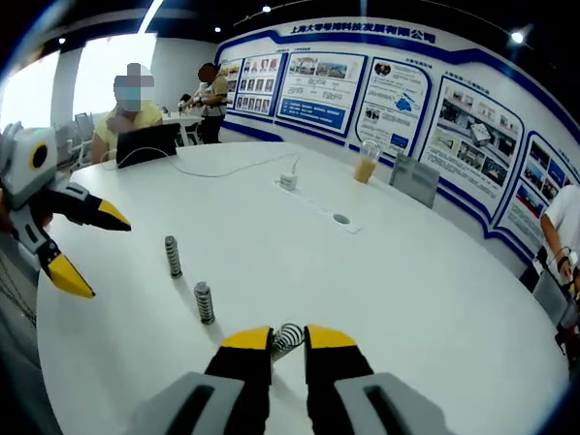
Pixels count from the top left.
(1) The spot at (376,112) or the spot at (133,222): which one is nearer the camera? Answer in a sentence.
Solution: I'd say the spot at (133,222).
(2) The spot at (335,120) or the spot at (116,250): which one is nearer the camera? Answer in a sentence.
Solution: I'd say the spot at (116,250).
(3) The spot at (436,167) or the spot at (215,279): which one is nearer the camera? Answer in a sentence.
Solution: I'd say the spot at (215,279).
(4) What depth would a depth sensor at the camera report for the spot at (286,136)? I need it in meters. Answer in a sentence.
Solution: It's roughly 2.75 m from the lens.
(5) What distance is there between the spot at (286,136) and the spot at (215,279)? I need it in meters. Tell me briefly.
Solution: roughly 2.81 m
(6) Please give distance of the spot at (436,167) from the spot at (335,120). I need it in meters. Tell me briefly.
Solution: Close to 1.25 m.
